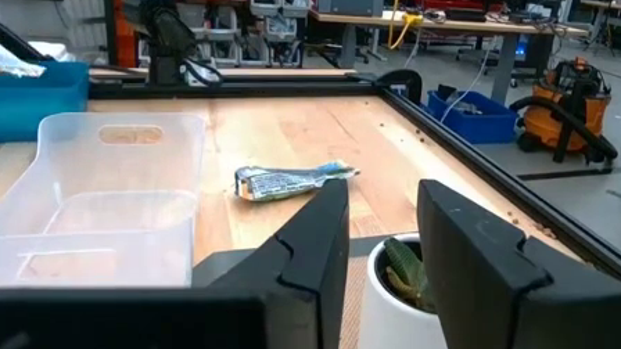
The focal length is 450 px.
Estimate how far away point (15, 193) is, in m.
0.34
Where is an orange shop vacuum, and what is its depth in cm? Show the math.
Location: (567, 103)
Opposite edges: (557, 65), (566, 153)
Apparent size = √((566 − 557)² + (153 − 65)²) = 88 px
Actual size ≈ 54.3 cm
Depth = focal length × actual size / apparent size = 450 × 54.3 / 88 = 277.7 cm
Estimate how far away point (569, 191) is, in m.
2.37
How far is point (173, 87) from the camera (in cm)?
70.6
